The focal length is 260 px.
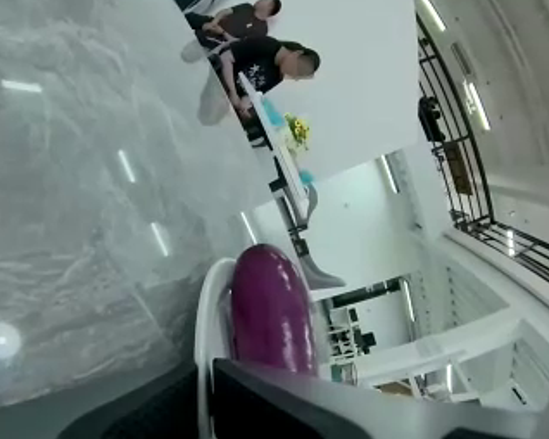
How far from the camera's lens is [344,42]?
8.685 ft

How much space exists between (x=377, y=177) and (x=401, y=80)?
2749mm

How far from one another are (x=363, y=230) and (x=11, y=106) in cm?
591.6

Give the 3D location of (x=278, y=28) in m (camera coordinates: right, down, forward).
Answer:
(0.148, -2.108, 2.615)

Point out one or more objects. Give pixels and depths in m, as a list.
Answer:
- eggplant [270, 305]: 0.138 m

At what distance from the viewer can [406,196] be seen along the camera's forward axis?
202.46 inches

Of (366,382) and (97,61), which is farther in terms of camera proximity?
(366,382)

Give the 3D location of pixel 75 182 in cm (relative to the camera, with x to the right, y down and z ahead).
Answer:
(-8.0, -1.7, 8.6)

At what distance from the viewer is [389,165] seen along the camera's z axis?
5.058 m

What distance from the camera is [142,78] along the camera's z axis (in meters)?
0.179

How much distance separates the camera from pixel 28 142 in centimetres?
6.8

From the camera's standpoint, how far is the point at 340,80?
109.11 inches

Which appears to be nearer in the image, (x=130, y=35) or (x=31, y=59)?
(x=31, y=59)

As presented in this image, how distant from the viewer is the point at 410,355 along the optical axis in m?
2.305

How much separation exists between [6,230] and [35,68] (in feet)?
0.279

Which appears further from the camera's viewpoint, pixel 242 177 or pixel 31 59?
pixel 242 177

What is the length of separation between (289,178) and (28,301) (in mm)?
1112

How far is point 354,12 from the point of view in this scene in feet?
8.374
